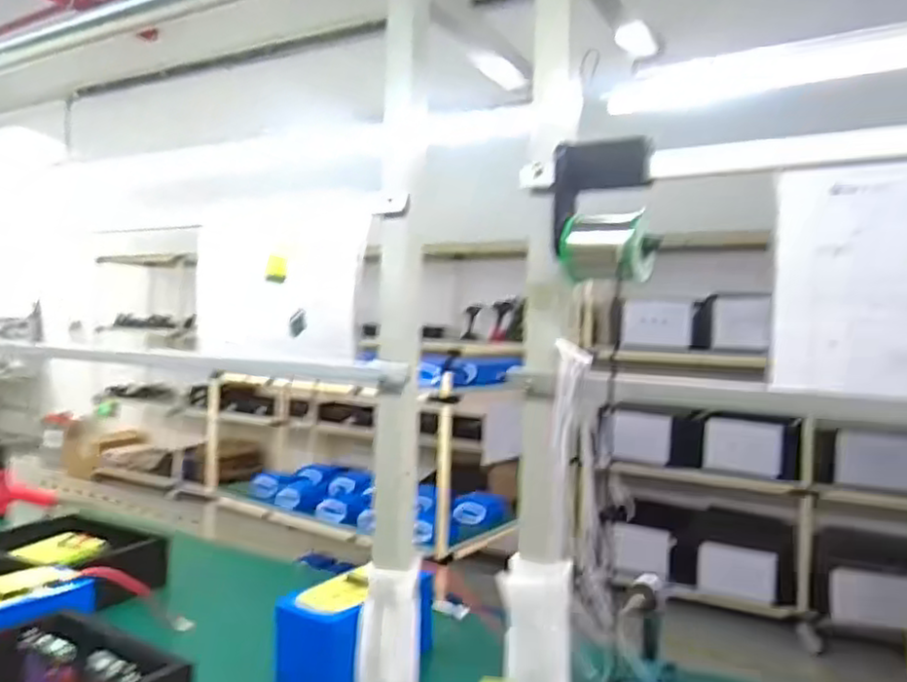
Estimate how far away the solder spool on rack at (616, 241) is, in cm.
67.2
